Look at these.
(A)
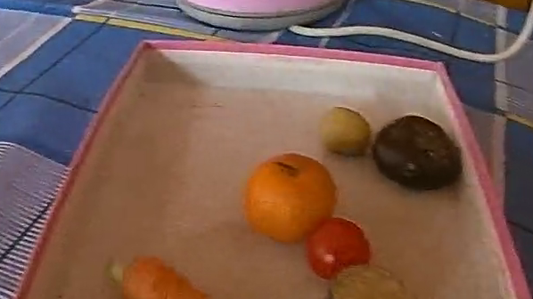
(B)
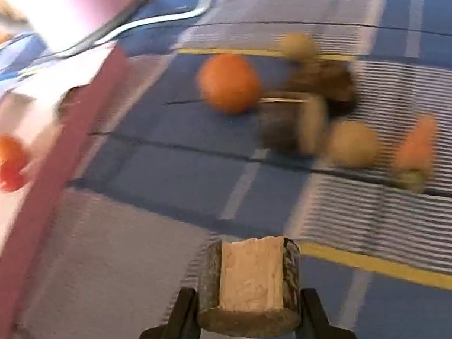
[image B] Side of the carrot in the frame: right.
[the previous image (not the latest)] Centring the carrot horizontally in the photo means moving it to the right.
